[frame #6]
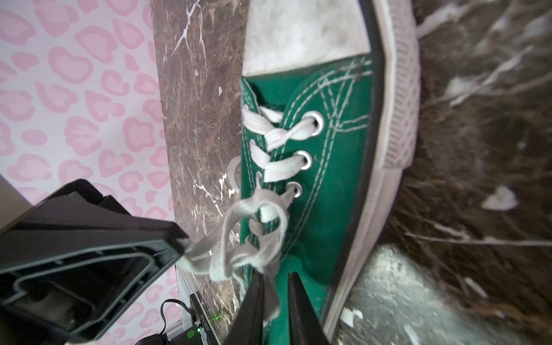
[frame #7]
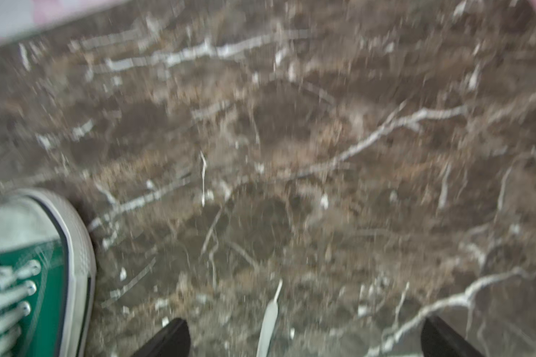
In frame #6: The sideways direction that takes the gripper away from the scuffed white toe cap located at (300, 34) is left.
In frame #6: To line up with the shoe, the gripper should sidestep right.
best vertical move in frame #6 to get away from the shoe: down
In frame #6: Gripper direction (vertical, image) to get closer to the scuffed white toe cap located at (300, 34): up.
